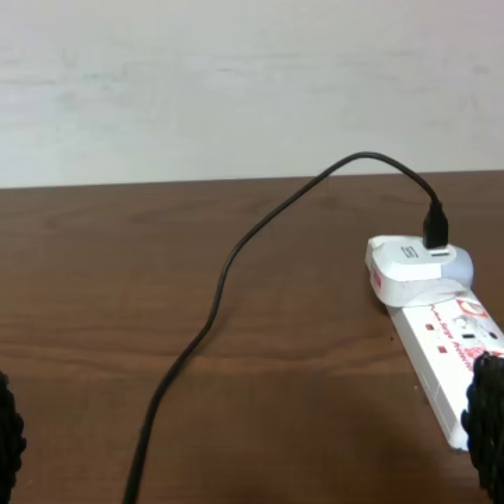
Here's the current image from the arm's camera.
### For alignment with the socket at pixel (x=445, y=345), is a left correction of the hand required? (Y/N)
N

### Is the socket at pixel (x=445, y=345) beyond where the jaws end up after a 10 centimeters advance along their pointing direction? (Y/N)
Y

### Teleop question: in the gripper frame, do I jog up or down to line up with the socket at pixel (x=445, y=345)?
down

